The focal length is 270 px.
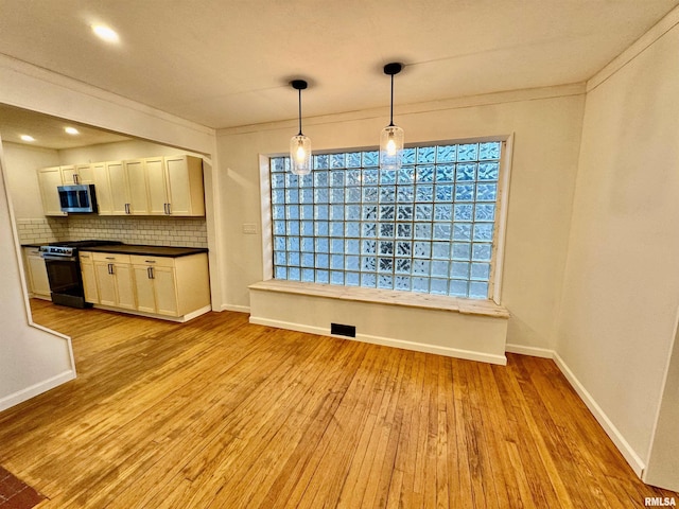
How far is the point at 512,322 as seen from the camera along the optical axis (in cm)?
269

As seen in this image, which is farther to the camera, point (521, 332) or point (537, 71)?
point (521, 332)

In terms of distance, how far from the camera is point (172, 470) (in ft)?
4.84

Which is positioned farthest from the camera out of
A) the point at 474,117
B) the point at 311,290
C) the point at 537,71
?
the point at 311,290

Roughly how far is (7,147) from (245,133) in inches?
159

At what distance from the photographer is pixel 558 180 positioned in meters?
2.43

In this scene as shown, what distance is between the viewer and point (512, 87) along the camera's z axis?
7.80ft

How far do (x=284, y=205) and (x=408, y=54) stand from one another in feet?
7.16

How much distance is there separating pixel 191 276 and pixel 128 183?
64.9 inches

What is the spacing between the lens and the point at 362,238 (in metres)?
3.20

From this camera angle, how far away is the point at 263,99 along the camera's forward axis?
2.60 metres

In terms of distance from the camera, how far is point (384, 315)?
287 centimetres

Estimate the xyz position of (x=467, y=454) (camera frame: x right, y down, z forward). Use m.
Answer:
(0.75, 1.18, 1.59)

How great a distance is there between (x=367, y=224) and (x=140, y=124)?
2.56 metres

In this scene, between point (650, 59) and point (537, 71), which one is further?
point (537, 71)

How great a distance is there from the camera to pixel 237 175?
358 centimetres

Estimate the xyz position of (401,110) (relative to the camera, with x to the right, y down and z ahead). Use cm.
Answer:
(63, -147, 275)

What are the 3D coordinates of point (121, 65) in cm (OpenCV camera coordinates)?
(-160, -139, 197)

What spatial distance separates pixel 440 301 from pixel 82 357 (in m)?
3.59

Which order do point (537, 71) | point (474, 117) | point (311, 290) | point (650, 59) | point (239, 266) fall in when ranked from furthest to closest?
point (239, 266)
point (311, 290)
point (474, 117)
point (537, 71)
point (650, 59)

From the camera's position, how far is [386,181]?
304 centimetres

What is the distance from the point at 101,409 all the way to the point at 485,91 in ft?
13.3
